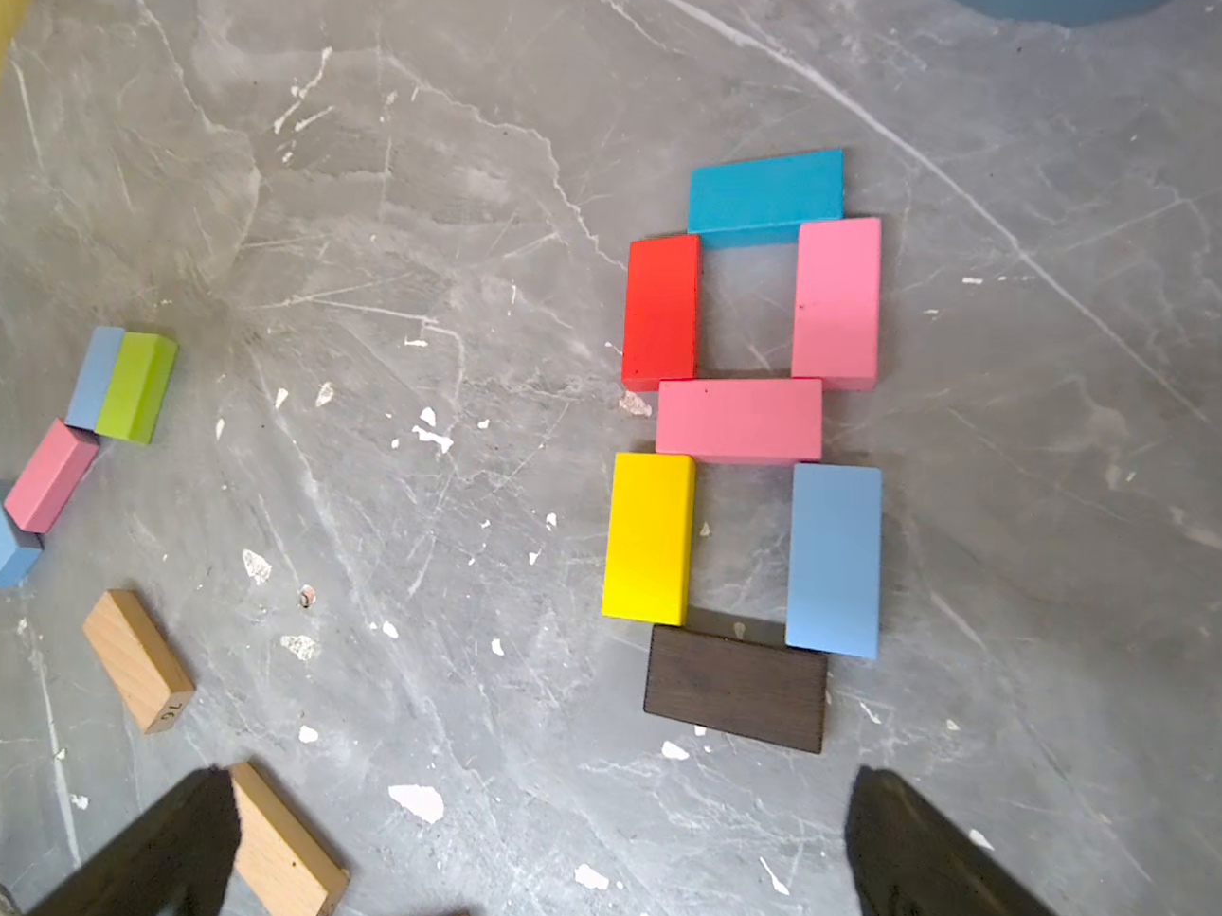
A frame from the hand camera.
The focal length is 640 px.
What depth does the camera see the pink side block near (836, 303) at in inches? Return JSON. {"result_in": 9.5}
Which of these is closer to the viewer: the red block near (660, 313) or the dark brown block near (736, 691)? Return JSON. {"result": "dark brown block"}
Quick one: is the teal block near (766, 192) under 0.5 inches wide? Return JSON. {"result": false}
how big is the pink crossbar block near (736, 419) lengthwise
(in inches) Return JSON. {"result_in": 2.3}
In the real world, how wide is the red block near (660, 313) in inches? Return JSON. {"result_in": 1.2}
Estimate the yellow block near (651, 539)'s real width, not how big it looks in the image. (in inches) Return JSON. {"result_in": 1.2}
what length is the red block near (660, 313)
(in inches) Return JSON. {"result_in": 2.4}
